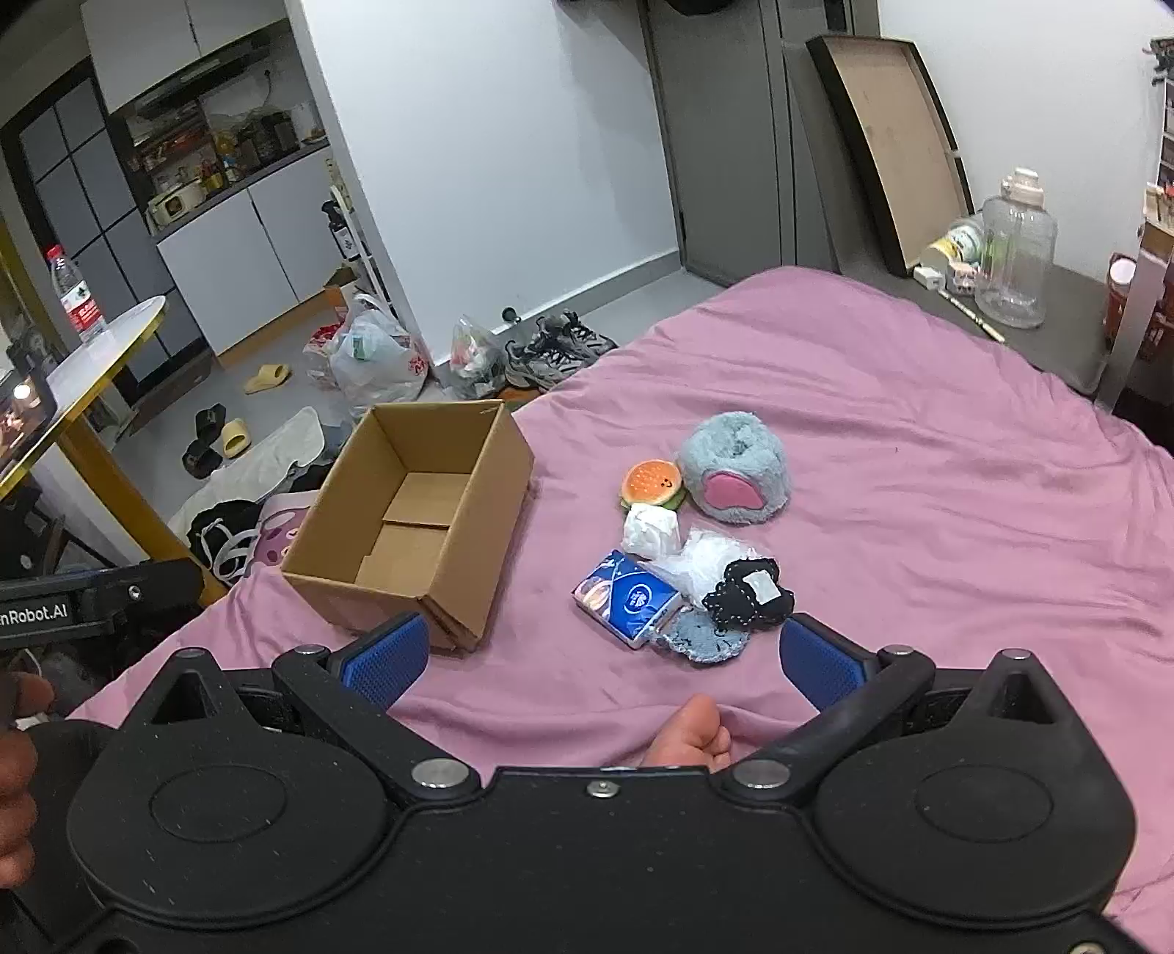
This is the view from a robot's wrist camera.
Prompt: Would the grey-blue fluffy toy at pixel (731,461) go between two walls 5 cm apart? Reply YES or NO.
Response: NO

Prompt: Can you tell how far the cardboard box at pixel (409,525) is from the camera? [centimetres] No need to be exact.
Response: 48

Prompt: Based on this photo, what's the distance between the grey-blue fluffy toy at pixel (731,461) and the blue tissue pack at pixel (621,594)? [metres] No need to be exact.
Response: 0.12

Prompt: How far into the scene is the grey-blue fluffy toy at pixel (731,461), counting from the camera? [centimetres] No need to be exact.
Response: 39

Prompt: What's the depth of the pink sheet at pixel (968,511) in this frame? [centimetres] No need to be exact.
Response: 36

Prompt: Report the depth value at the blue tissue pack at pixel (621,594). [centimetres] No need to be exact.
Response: 38

